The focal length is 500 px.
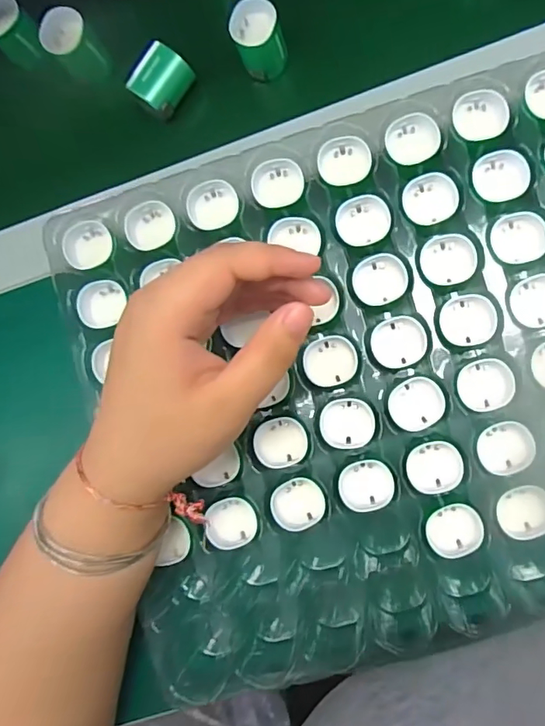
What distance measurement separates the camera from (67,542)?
0.24 m

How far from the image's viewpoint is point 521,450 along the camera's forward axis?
26.0 cm

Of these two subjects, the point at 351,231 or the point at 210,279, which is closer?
the point at 210,279

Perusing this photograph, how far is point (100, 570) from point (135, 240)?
0.600 feet

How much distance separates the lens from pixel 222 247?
20.1cm

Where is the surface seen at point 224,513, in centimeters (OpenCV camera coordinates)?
(-2.4, 8.7, 29.4)

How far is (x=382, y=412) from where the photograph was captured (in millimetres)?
266

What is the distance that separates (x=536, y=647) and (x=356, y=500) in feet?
0.36

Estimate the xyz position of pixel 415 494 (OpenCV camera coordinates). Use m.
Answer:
(0.081, 0.072, 0.262)

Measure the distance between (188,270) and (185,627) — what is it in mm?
224

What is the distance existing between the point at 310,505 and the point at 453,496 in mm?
83

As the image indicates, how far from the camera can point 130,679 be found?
1.062 ft

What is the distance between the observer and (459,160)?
0.26 metres

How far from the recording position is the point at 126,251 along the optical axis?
30.2cm

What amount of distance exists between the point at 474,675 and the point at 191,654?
0.18 metres

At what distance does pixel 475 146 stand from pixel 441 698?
0.914ft

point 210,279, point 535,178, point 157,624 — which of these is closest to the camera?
point 210,279

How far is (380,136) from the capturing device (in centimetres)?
27.1

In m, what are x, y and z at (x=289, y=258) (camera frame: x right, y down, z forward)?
(0.010, -0.044, 0.210)

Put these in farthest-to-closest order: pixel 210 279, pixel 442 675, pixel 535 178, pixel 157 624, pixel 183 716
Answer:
pixel 183 716 → pixel 157 624 → pixel 535 178 → pixel 442 675 → pixel 210 279

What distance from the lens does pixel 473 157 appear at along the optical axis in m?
0.26

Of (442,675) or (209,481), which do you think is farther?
(209,481)

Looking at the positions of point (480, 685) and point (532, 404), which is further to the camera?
point (532, 404)
